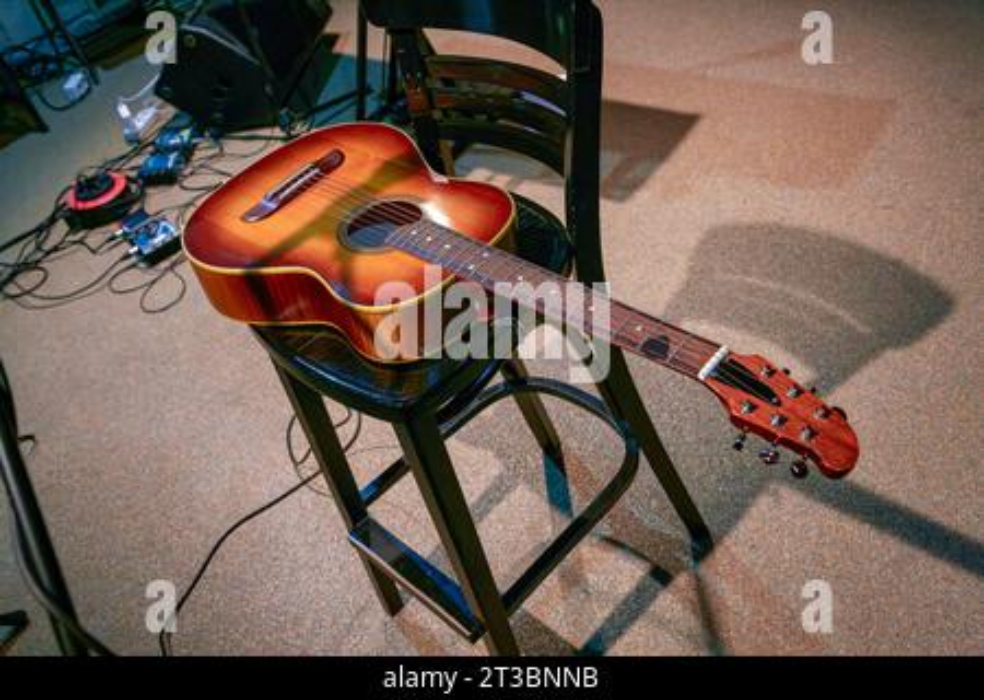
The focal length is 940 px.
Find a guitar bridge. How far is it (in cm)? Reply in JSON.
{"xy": [294, 187], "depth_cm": 130.9}
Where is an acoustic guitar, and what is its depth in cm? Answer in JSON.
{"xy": [466, 235], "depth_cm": 118.6}
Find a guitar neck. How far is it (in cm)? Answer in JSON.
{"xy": [558, 298], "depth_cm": 112.1}
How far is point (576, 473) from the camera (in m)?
1.731
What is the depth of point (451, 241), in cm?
116.6
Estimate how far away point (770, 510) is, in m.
1.581
